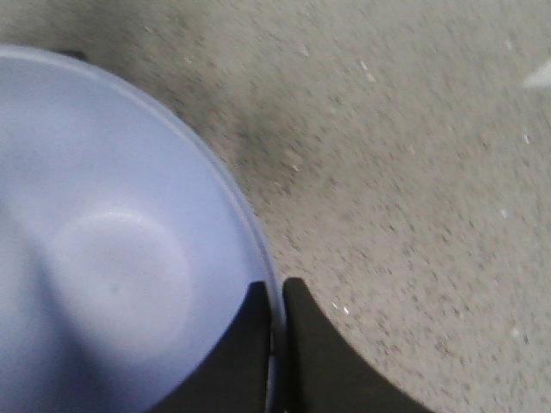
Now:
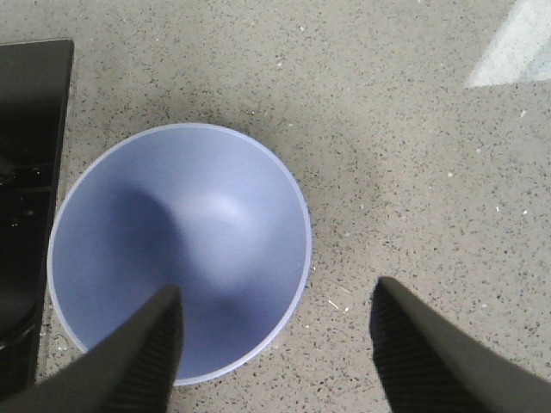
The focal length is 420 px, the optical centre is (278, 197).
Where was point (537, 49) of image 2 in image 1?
out of view
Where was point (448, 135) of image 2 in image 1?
[524, 221]
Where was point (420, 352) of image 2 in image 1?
on the gripper
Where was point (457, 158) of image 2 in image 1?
[531, 251]
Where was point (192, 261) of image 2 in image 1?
hidden
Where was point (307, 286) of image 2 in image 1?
hidden
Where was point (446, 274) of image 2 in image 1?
[504, 391]
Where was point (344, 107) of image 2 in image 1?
[404, 172]
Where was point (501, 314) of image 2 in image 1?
out of view
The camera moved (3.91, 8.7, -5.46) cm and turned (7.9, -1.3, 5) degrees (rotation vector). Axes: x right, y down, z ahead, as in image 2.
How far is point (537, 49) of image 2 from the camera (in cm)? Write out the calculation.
Match in image 1: out of view, so can't triangulate
Depth by eye ≈ 34.9 cm
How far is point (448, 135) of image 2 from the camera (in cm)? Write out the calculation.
Match in image 1: (524, 221)
Lens distortion: small
Without the rotation = (524, 221) rotated by (-7.9, 1.3, -5) degrees = (544, 258)
Parallax in y = 258 - 135 = 123 px
Pixels from centre = 258 - 197 = 61 px
Depth = (focal length · move down - pixels from centre · move ahead) / parallax = (420 · 8.7 - 61 · (-5.46)) / 123 = (3654 - (-333.06)) / 123 = 3987.06 / 123 = 32.4 cm
